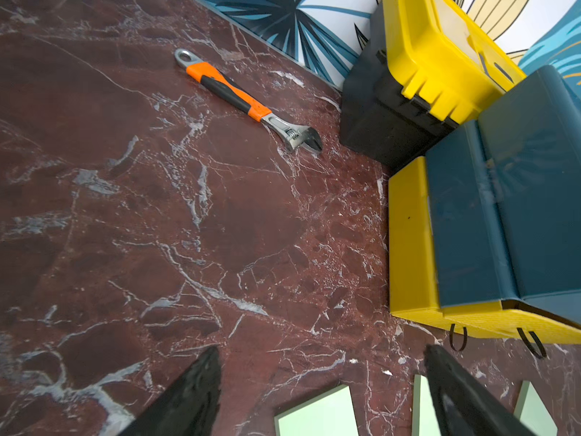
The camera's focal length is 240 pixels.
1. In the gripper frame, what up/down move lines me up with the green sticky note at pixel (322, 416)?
down 6.7 in
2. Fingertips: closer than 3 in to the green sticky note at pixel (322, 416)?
nope
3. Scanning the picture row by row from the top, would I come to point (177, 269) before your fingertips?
yep
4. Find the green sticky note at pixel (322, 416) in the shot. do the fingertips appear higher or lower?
higher
